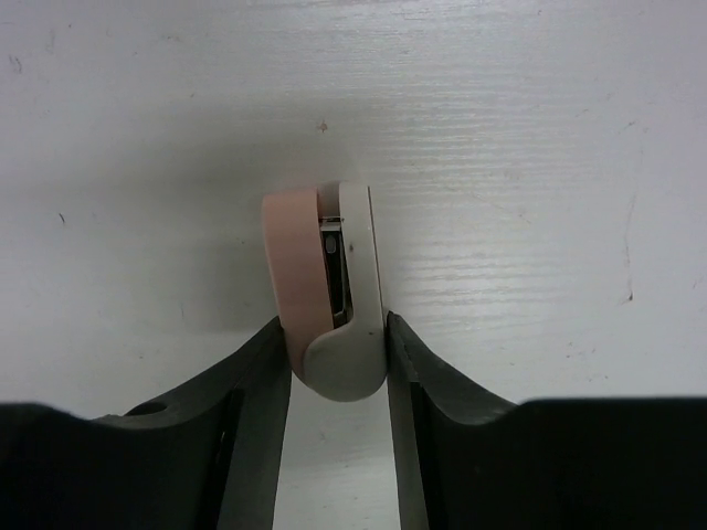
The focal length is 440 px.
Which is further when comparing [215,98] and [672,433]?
[215,98]

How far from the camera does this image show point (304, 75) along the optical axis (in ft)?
0.409

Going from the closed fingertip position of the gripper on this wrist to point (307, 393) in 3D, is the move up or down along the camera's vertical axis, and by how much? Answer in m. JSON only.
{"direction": "down", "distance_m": 0.030}

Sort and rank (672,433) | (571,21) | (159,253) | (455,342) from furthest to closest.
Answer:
(455,342) → (159,253) → (571,21) → (672,433)

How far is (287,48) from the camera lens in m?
0.122

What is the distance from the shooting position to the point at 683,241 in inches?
6.00

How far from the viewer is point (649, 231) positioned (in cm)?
15.0

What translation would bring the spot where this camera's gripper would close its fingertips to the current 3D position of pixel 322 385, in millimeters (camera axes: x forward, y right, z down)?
(-15, -5, 17)

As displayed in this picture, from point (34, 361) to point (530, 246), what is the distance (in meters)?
0.183

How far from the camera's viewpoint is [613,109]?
0.133 metres

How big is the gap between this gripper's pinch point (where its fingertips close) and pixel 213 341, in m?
0.048

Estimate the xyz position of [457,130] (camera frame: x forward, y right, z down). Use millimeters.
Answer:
(133, 31, -42)

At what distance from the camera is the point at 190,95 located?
0.125 metres

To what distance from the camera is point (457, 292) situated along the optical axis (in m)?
0.156

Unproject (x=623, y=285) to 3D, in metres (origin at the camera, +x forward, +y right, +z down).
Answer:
(0.158, 0.098, 0.006)

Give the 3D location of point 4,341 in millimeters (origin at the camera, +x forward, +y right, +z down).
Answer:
(154, -125, 26)

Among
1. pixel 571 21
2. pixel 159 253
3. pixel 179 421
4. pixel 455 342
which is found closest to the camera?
pixel 179 421

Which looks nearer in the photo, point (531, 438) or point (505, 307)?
point (531, 438)

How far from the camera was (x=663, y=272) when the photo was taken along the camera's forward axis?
157 mm

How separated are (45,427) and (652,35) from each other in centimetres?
16.4

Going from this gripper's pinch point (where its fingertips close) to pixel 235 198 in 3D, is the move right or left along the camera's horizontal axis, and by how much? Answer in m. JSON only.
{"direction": "left", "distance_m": 0.033}

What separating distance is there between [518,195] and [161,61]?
115mm

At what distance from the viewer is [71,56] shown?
0.119m

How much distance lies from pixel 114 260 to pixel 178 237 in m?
0.023

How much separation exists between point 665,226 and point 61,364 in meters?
0.222

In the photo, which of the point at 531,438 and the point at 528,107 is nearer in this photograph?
the point at 531,438

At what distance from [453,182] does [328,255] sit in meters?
0.048
